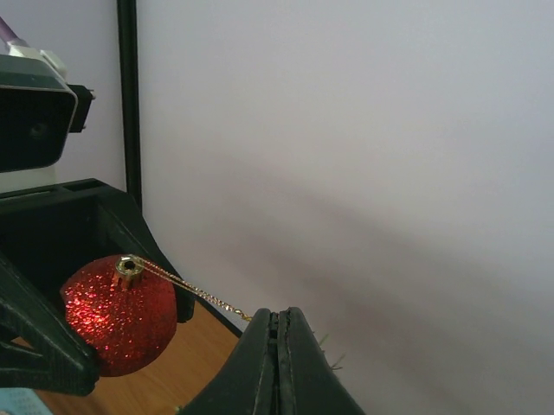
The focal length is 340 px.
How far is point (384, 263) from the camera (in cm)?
47.0
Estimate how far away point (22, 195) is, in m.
0.171
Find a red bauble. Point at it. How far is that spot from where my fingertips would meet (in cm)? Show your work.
Where the fingertips would meet: at (281, 321), depth ≈ 9.6 cm
Red bauble: at (122, 310), depth ≈ 12.5 cm
Forward = object depth - fingertip depth = 12.5 - 9.6 = 2.9 cm
Right of the fingertips ≈ -5.9 cm
Down from the fingertips ≈ 0.7 cm
Distance = √(forward² + right² + down²) = √(2.9² + (-5.9)² + 0.7²) = 6.6 cm
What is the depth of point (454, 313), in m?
0.424
